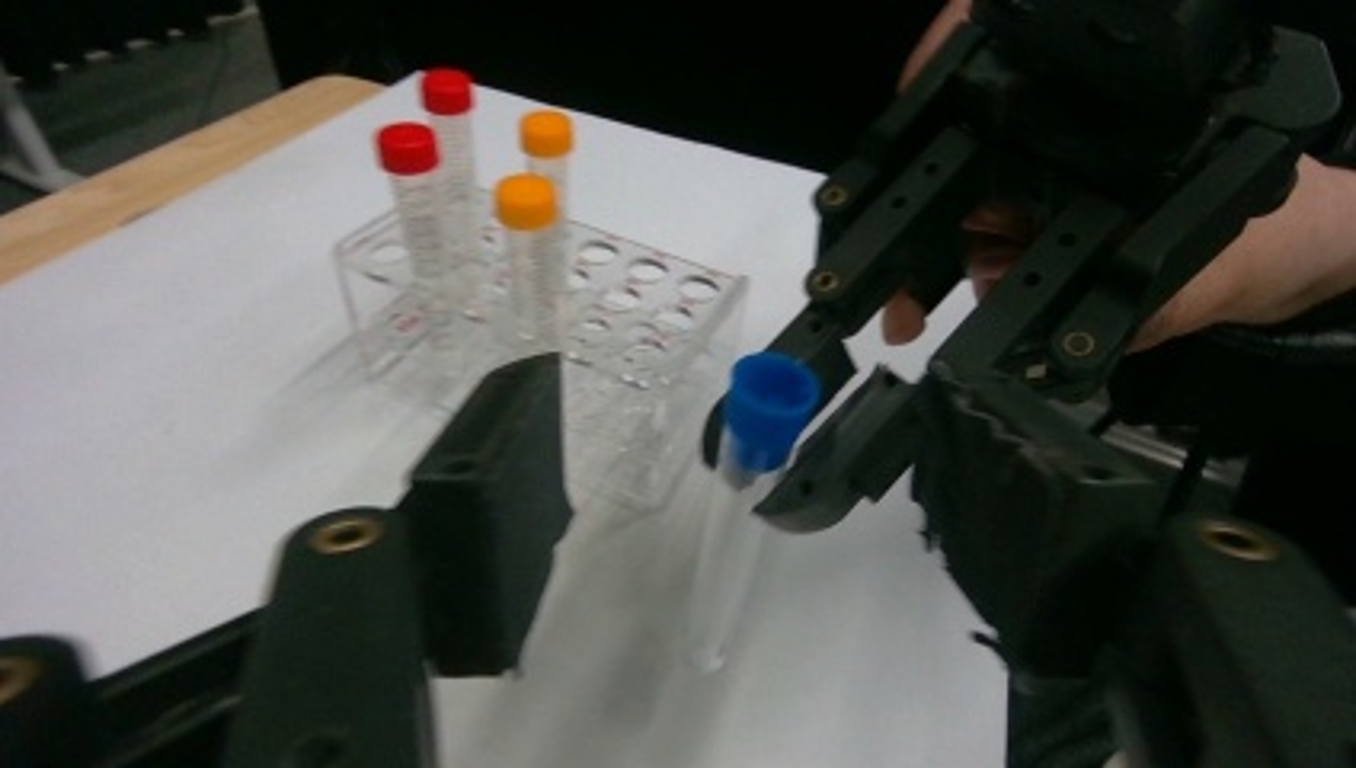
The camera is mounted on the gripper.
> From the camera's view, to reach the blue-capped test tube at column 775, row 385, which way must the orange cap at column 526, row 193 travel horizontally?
Right.
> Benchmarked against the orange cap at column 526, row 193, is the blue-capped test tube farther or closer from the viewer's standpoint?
Closer.
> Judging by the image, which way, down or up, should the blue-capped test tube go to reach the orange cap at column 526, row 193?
Up.
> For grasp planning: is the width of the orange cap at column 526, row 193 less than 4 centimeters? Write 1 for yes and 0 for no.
1
